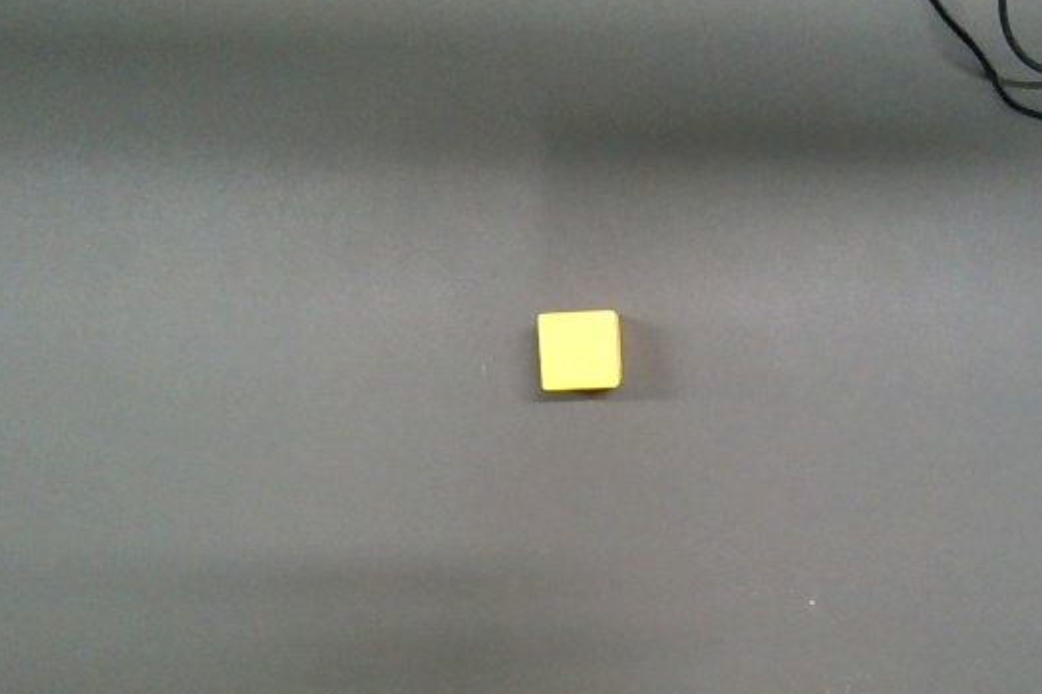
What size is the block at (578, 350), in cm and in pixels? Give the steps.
Actual size ≈ 5.3 cm
Opposite edges: (538, 353), (620, 348)
Size in the image = sqrt((620 - 538)^2 + (353 - 348)^2) = 82 px
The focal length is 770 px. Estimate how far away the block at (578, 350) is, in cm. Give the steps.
Distance = focal length * actual size / size in the image = 770 * 5.3 / 82 = 49.8 cm
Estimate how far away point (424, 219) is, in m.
0.539
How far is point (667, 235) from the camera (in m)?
0.534
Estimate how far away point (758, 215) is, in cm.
53.0
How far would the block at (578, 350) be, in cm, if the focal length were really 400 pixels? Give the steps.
Distance = focal length * actual size / size in the image = 400 * 5.3 / 82 = 25.9 cm
